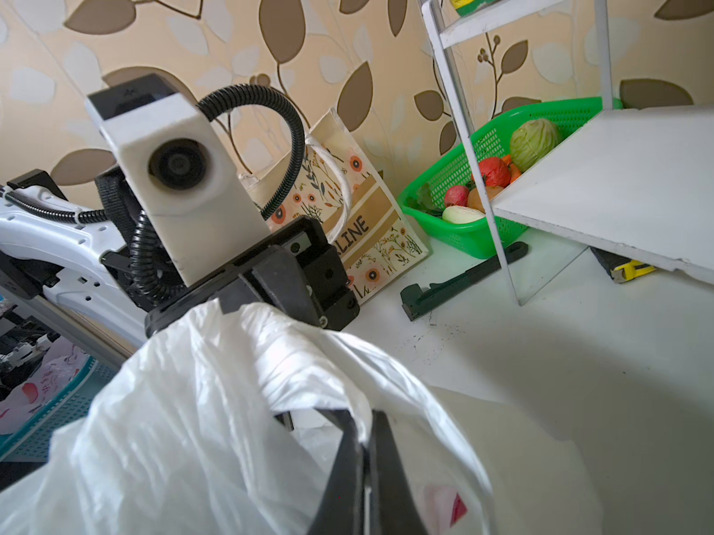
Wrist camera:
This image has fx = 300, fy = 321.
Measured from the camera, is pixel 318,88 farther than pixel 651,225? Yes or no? Yes
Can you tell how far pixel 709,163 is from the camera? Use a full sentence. Looking through the camera, pixel 709,163 is about 0.231 m away.
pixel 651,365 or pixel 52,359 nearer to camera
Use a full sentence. In the comparison between pixel 651,365 and pixel 52,359, the closer to the camera is pixel 651,365.
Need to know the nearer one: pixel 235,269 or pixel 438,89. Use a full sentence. Looking at pixel 235,269 and pixel 438,89, the camera sits closer to pixel 235,269.
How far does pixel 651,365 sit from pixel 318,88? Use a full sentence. Pixel 651,365 lies at a distance from pixel 318,88 of about 0.722 m.
